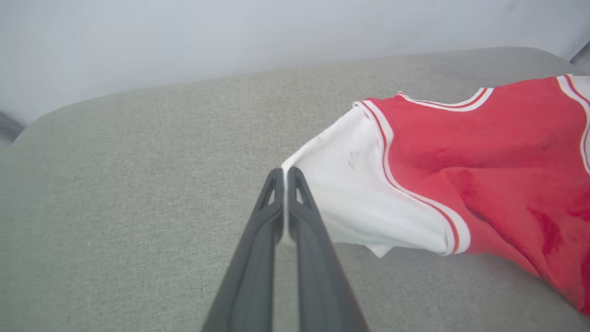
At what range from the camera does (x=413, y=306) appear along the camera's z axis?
191 millimetres

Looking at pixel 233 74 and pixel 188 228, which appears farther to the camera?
pixel 233 74

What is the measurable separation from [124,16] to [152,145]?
33.3cm

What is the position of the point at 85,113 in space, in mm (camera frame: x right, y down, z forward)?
(-330, -71, 343)

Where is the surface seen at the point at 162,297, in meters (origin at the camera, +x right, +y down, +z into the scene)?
(-0.116, 0.122, 0.192)

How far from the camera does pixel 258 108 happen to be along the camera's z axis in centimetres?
32.9

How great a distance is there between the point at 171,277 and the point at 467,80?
0.50 meters

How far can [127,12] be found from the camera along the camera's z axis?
16.68 inches

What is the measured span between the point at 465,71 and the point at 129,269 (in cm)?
56.1

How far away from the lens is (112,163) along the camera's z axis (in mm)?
274

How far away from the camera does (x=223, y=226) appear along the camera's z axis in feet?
0.74

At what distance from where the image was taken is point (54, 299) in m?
0.19

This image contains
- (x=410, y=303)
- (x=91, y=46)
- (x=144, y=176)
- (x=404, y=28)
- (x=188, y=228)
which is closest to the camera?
(x=410, y=303)

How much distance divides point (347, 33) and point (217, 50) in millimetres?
318

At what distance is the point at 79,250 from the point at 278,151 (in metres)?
0.23

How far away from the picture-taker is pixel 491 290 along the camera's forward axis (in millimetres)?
197

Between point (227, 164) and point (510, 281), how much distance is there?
0.31 meters

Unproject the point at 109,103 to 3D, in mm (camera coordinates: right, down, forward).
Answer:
(-302, -91, 359)

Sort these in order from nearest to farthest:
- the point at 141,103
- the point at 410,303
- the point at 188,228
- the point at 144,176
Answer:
the point at 410,303 < the point at 188,228 < the point at 144,176 < the point at 141,103

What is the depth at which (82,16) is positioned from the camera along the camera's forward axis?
1.344 feet

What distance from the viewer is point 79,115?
0.34m

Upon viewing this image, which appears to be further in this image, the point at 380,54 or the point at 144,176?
the point at 380,54
